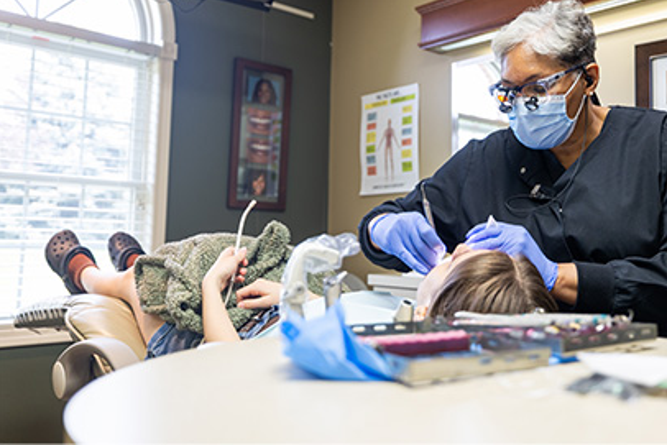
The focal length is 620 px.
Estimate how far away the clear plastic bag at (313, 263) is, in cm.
84.9
